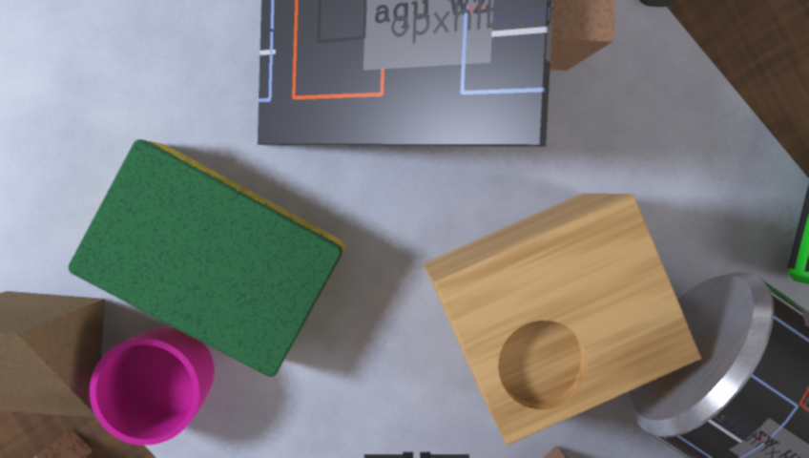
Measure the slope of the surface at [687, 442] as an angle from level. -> 56 degrees.
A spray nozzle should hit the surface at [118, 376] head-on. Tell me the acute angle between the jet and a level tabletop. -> 5 degrees.
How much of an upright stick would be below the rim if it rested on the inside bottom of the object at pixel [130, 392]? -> 2.6 centimeters.
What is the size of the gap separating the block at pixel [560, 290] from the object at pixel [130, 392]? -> 9.9 centimeters.
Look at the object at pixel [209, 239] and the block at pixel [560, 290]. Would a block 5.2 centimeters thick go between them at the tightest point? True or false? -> False.
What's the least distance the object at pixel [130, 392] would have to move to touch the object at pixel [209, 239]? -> 0.6 centimeters.
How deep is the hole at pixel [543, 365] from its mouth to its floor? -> 0.8 centimeters.
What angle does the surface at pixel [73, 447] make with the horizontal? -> 90 degrees.
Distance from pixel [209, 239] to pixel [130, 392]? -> 8.2 centimeters.
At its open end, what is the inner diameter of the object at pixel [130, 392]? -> 3.8 centimeters.
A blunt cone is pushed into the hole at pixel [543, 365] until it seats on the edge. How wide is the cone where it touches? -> 3.2 centimeters.
